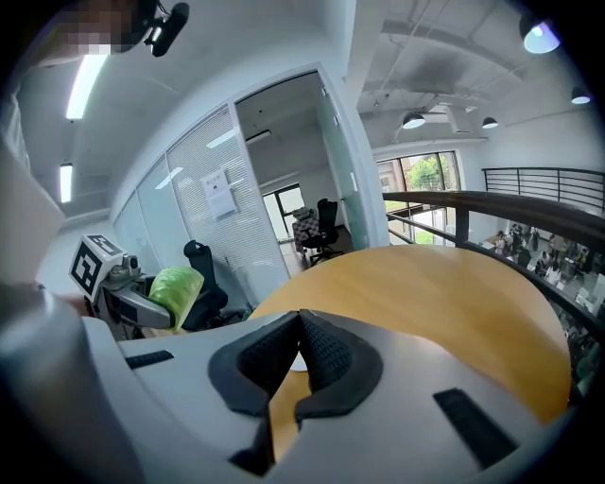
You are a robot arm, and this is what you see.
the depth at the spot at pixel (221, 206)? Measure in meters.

roughly 1.35 m

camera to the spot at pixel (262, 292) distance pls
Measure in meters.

roughly 1.57 m

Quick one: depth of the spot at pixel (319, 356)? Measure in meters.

roughly 0.07 m

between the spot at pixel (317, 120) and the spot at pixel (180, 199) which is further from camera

the spot at pixel (317, 120)

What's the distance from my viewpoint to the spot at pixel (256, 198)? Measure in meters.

roughly 1.30 m

